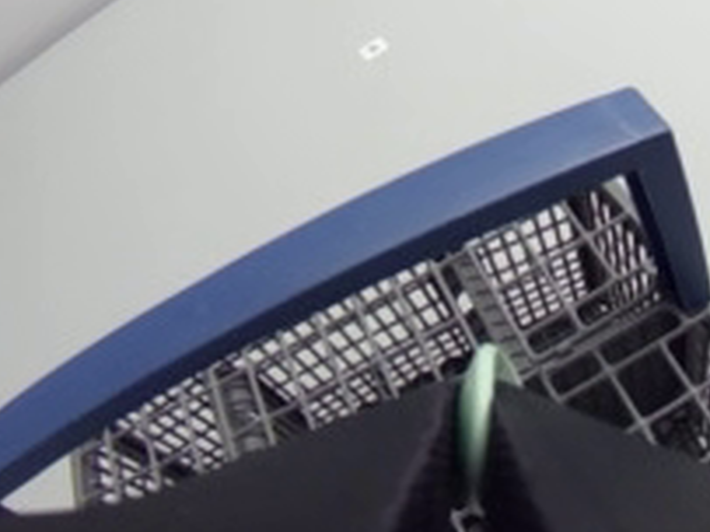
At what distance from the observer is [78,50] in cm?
65.7

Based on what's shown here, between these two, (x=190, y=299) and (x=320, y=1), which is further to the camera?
(x=320, y=1)

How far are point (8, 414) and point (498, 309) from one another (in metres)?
0.16

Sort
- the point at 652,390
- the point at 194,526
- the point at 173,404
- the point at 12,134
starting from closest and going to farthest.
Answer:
1. the point at 194,526
2. the point at 652,390
3. the point at 173,404
4. the point at 12,134

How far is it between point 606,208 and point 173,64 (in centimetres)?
42.7

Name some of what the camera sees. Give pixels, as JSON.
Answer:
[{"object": "pale green handle", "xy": [484, 386]}]

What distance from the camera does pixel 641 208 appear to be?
0.590 ft

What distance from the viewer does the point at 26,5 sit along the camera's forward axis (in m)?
0.66

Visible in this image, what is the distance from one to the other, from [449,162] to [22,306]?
1.436 ft

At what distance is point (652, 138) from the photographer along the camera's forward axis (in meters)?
0.15

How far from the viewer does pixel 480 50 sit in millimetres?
476

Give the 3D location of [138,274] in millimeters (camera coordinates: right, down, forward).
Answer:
(-137, 7, 488)

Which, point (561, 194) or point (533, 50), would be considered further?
point (533, 50)

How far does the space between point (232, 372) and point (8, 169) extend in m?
0.42

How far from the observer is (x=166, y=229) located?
19.58 inches

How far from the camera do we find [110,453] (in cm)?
28.3

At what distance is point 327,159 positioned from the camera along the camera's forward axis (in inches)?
18.79

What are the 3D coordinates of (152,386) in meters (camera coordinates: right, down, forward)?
(-0.043, 0.025, 0.161)
